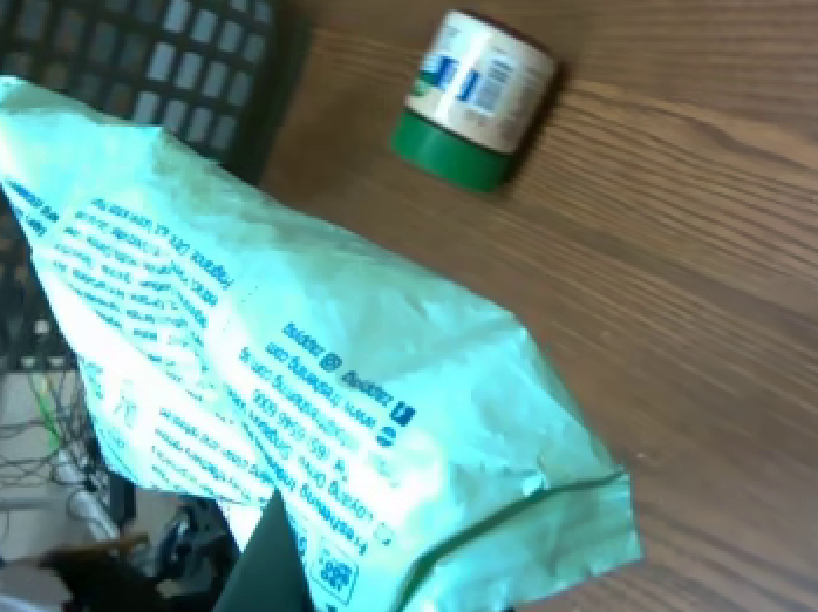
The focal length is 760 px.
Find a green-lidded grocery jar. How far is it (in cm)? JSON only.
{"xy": [486, 71], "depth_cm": 39.1}
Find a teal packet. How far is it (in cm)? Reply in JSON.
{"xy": [298, 369], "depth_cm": 8.1}
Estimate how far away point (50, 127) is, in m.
0.118
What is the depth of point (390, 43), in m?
0.547
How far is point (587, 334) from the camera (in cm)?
38.7
